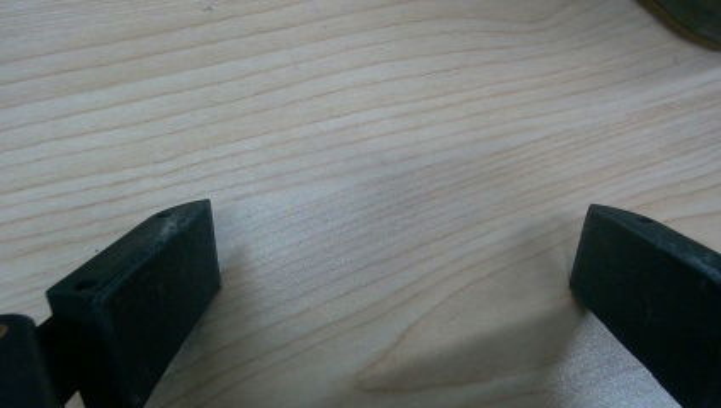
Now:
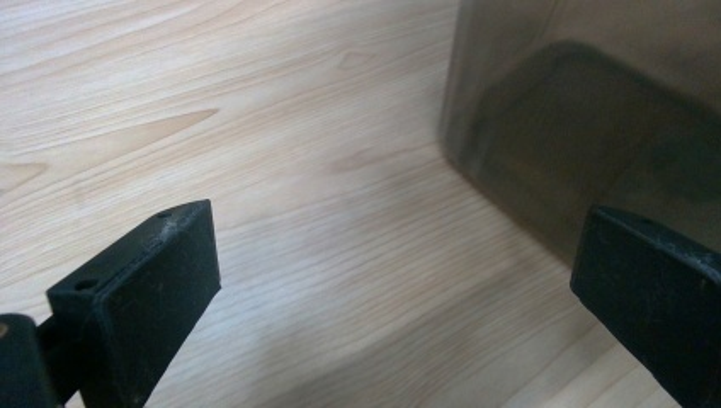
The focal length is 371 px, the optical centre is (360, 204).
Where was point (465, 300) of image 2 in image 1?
out of view
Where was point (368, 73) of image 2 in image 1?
out of view
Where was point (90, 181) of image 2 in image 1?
out of view
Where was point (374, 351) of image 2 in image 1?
out of view
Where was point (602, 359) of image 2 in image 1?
out of view
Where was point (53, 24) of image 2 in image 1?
out of view
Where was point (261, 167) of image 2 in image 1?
out of view
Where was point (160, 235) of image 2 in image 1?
on the gripper
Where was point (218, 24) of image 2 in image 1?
out of view
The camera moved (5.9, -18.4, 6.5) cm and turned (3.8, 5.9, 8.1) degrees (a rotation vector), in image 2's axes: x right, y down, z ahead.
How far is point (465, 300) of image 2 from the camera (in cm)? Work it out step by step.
Same point in image 1: out of view, so can't triangulate
Estimated depth: about 13.2 cm
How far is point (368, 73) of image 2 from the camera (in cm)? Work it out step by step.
Same point in image 1: out of view, so can't triangulate
Estimated depth: about 18.7 cm
